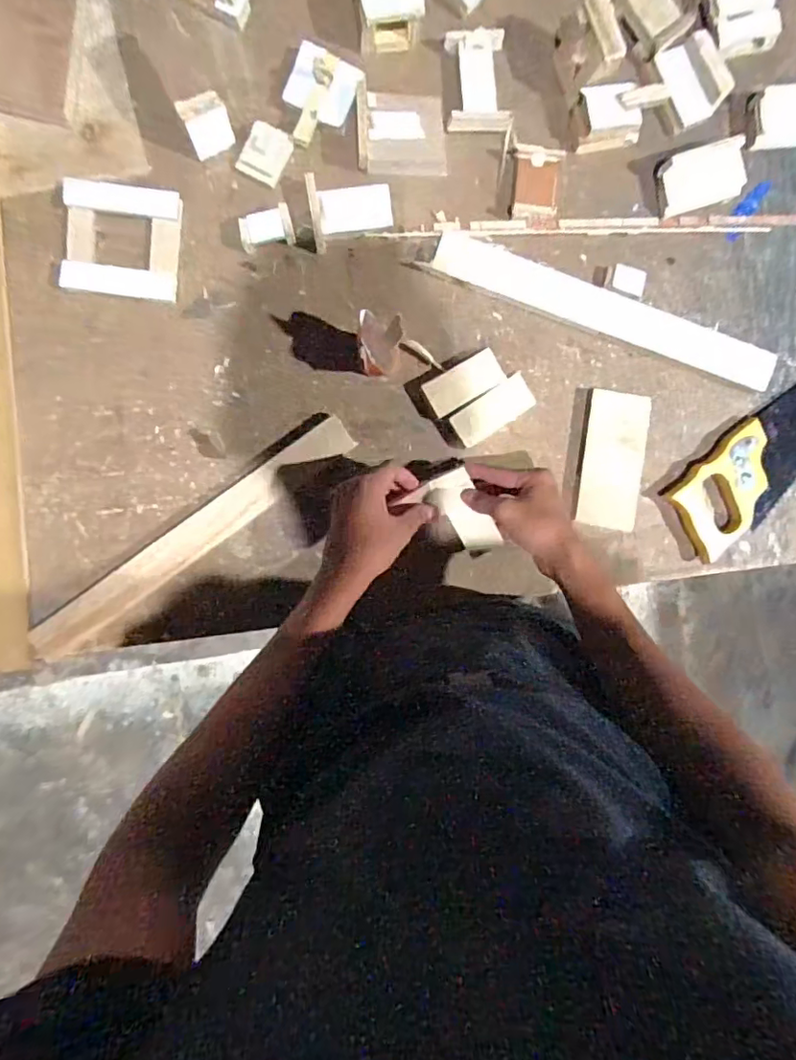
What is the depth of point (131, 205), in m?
0.577
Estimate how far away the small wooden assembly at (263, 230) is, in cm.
59.8
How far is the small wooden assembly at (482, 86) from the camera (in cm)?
59.9
